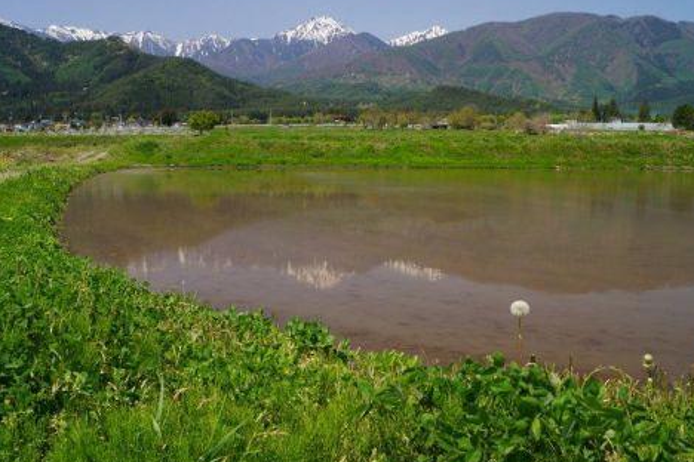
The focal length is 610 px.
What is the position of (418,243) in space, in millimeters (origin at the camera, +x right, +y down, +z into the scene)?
(2315, 402, 19879)

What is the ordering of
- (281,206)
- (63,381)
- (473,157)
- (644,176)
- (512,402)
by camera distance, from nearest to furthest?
(512,402), (63,381), (281,206), (644,176), (473,157)

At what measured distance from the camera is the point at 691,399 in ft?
21.4

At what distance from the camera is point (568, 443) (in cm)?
420

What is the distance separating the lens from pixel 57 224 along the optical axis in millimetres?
22896

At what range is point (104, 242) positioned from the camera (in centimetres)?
2006

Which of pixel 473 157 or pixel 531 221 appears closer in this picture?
pixel 531 221

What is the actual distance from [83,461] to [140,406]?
3.49ft

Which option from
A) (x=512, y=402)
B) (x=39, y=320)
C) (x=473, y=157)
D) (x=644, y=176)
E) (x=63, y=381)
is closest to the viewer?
(x=512, y=402)

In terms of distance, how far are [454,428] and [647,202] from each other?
102 feet

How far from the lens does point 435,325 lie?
11.6m

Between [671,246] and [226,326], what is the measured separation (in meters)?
16.2

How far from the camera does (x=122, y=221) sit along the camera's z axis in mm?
24115

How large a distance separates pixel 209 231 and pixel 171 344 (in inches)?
573

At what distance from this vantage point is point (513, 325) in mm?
11713

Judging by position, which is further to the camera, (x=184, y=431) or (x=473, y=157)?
(x=473, y=157)

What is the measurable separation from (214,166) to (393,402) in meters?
48.8

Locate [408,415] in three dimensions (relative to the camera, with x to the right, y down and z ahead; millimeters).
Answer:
(512, 1543, 5188)

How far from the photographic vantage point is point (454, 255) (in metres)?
18.0

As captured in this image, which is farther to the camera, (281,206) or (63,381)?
(281,206)

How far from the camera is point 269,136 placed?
71701 mm

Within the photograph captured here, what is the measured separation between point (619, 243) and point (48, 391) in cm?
1876

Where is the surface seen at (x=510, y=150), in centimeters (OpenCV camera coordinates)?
(1564, -774, 5880)
